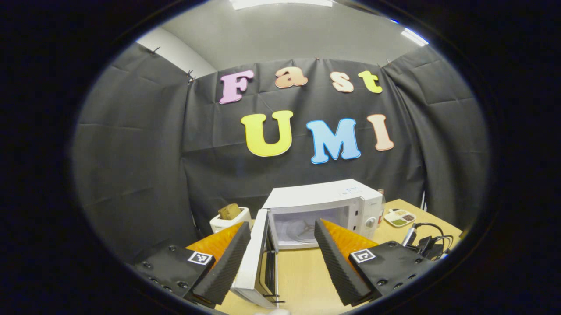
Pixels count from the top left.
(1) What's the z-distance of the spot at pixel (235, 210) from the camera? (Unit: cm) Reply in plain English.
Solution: 61.8 cm from the camera.
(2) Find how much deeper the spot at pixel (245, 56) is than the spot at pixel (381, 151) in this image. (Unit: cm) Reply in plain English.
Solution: 111.6 cm, approximately.
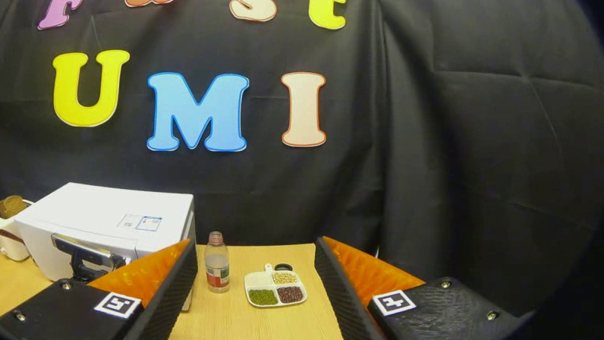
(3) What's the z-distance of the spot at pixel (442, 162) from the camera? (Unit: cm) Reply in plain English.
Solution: 69.4 cm from the camera.
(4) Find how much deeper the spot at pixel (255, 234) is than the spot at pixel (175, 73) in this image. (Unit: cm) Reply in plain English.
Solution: 22.3 cm, approximately.
